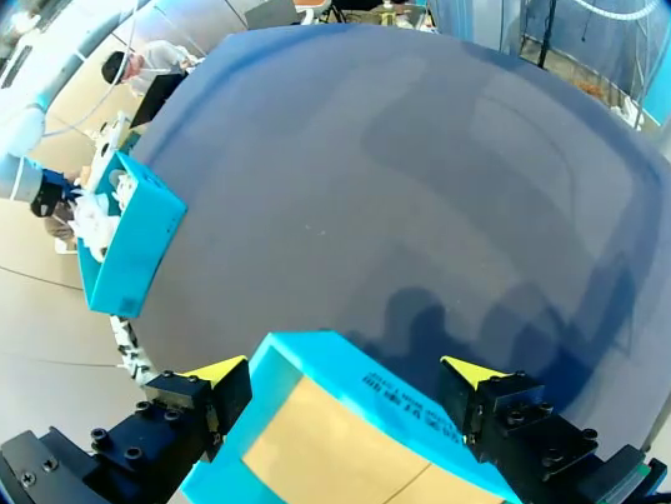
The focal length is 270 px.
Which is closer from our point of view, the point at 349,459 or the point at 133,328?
the point at 349,459

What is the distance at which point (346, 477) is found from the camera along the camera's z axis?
0.268 metres

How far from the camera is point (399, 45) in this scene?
0.441m

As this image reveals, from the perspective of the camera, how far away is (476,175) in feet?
1.056

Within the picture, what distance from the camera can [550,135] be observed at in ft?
0.957

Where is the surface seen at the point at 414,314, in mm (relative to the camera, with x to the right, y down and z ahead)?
(96, 76, 307)

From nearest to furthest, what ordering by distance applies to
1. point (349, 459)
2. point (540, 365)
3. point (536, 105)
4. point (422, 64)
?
point (540, 365) → point (349, 459) → point (536, 105) → point (422, 64)

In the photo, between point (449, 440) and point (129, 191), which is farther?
point (129, 191)

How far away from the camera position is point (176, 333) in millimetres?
435

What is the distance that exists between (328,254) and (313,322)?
0.095 metres

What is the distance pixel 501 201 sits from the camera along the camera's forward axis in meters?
0.301

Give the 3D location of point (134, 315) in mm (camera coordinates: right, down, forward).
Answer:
(-484, 146, 485)

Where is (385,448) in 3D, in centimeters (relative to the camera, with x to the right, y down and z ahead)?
(6.2, 25.1, 26.7)

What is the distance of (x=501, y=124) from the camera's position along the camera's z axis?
1.069ft

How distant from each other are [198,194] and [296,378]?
1.398 feet

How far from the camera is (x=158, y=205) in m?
0.440

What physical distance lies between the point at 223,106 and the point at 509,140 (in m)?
0.660

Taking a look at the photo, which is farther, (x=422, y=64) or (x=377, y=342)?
(x=422, y=64)

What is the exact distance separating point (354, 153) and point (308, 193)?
9.7 cm

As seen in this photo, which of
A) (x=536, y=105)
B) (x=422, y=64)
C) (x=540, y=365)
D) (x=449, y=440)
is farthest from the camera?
(x=422, y=64)

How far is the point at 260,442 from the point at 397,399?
0.258 metres

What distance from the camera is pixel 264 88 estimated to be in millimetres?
541

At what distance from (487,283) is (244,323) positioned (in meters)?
0.352
